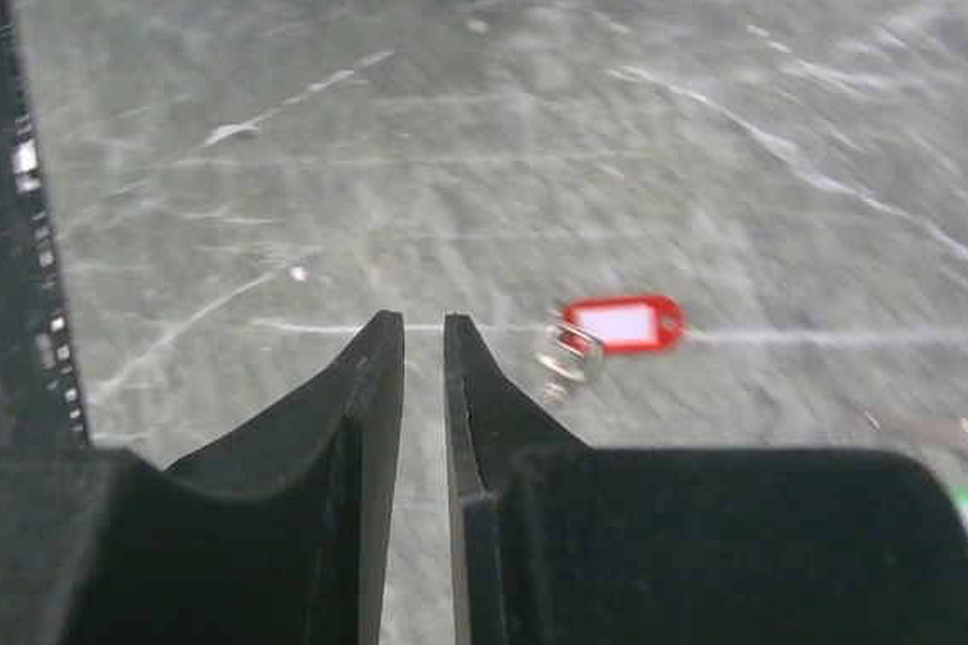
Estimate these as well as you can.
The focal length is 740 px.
Which half of the frame is the better place to drop a tool that must not touch the red key at pixel (x=637, y=322), right or left? left
With pixel columns counted from the left edge, is the centre column minus the red key at pixel (x=637, y=322)'s column positive or negative? negative
